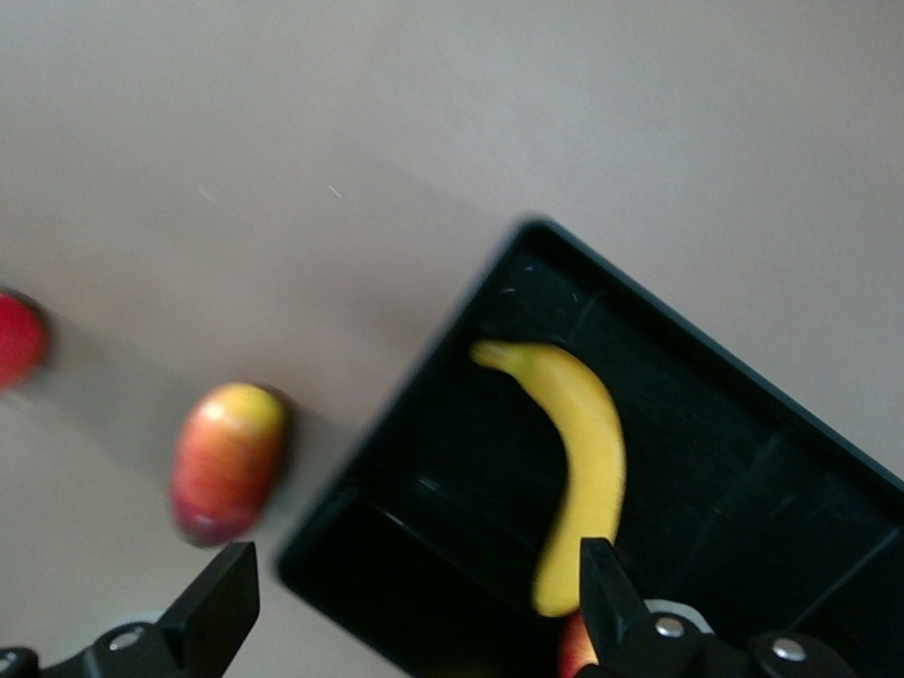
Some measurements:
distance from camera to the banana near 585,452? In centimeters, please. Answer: The depth is 32.7 cm.
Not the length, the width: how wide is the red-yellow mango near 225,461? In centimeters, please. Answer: 7.0 cm wide.
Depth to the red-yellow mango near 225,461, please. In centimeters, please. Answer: I'd estimate 34.7 cm.
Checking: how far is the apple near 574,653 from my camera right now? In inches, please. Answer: It's about 13.6 in away.
